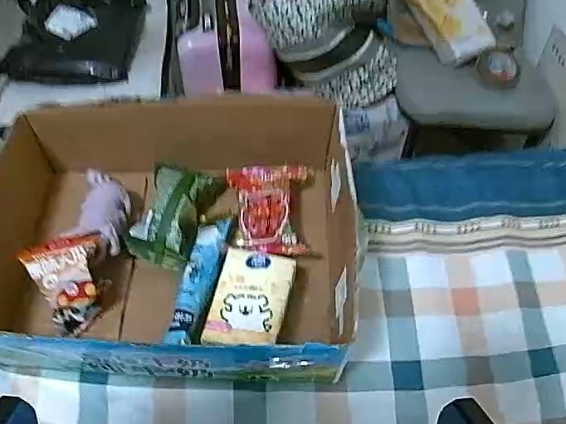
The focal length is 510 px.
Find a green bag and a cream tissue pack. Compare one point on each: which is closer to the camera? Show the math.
Green bag: at (178, 214), depth ≈ 48.3 cm
Cream tissue pack: at (250, 297), depth ≈ 42.9 cm
Comparison: 42.9 < 48.3
Closer to the camera: cream tissue pack
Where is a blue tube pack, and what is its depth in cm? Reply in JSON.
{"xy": [200, 289], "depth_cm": 46.4}
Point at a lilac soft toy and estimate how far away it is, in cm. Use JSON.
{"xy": [107, 206], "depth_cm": 49.7}
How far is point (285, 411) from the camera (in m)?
0.426
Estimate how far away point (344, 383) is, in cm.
43.4
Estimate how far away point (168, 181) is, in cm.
50.5
